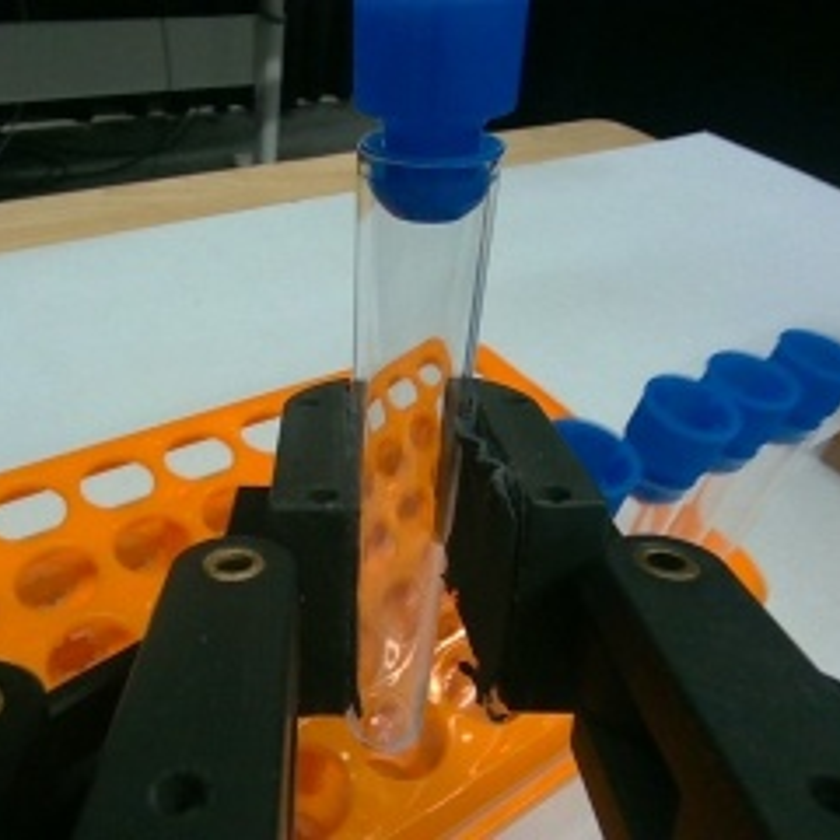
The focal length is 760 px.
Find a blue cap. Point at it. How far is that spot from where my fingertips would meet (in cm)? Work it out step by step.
Where the fingertips would meet: at (402, 465), depth: about 11.2 cm
Blue cap: at (684, 418), depth: about 13.0 cm
Forward = object depth - fingertip depth = 13.0 - 11.2 = 1.8 cm
Right of the fingertips: about 5.0 cm
Down from the fingertips: about -0.7 cm
Distance = sqrt(forward^2 + right^2 + down^2) = sqrt(1.8^2 + 5.0^2 + (-0.7)^2) = 5.4 cm
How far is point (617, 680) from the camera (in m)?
0.069
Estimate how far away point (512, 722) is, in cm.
15.2
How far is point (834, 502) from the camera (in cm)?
29.0
